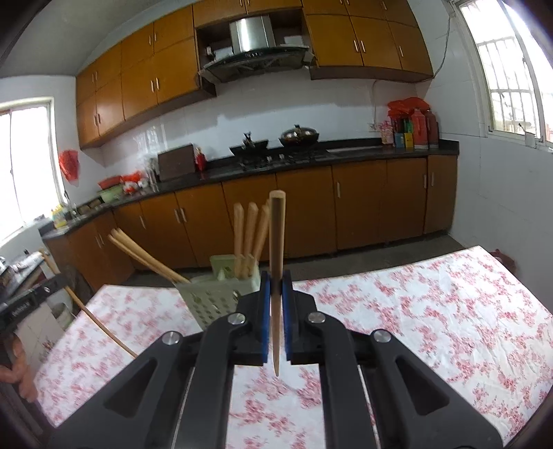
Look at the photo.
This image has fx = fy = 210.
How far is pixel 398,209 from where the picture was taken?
Close to 1.44 m.
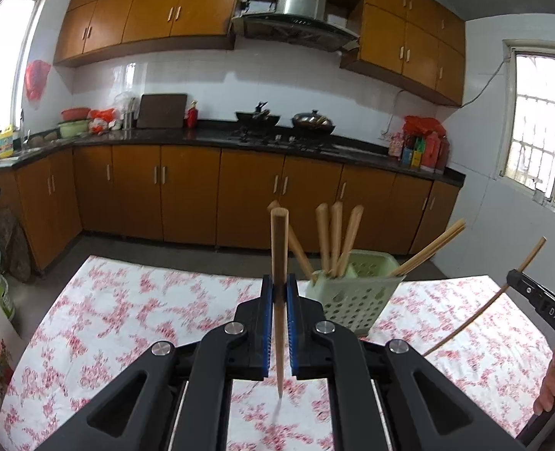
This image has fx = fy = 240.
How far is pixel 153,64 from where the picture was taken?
Close to 1.44 m.
